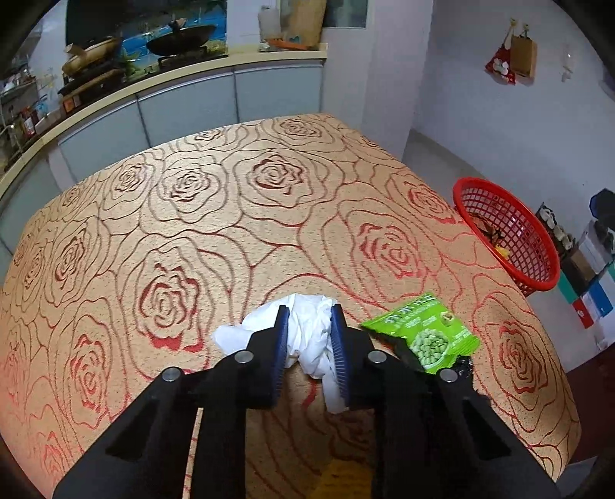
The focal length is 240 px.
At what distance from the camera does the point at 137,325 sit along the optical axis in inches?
5.16

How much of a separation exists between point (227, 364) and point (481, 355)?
0.545 feet

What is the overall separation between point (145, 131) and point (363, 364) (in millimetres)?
954

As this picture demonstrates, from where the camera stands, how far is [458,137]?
5.178ft

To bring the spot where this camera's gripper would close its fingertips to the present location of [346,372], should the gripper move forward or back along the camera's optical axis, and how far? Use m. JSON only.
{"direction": "back", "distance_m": 0.058}

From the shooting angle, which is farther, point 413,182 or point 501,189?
point 501,189

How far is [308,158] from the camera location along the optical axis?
26.7 cm

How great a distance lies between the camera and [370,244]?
186mm

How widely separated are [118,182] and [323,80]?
934 millimetres

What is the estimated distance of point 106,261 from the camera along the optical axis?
0.16 meters

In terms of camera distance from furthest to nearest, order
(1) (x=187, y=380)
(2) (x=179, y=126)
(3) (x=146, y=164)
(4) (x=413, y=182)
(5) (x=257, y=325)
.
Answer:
1. (2) (x=179, y=126)
2. (3) (x=146, y=164)
3. (4) (x=413, y=182)
4. (5) (x=257, y=325)
5. (1) (x=187, y=380)

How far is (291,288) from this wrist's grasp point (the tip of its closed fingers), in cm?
3.2

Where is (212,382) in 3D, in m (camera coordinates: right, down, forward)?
(-0.030, 0.040, 0.063)

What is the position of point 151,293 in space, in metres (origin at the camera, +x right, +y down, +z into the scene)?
(-0.116, 0.028, 0.149)

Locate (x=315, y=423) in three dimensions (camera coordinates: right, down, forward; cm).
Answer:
(0.5, 9.1, 10.5)

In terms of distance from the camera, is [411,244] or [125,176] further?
[125,176]

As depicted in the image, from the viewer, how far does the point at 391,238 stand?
191 millimetres

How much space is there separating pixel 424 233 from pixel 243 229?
0.16 meters

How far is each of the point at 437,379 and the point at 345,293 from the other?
98 mm

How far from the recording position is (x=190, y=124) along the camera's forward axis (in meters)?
0.71

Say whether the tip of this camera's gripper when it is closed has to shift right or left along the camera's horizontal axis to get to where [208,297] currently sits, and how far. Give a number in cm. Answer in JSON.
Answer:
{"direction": "left", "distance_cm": 6.7}

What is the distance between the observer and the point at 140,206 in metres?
0.21

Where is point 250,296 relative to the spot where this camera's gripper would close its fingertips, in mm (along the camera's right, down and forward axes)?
(-37, -7, 23)

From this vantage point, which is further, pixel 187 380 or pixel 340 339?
pixel 340 339

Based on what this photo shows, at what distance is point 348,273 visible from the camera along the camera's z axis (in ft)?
0.55

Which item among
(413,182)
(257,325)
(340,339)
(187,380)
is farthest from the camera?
(413,182)

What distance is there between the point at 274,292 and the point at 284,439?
0.308 feet
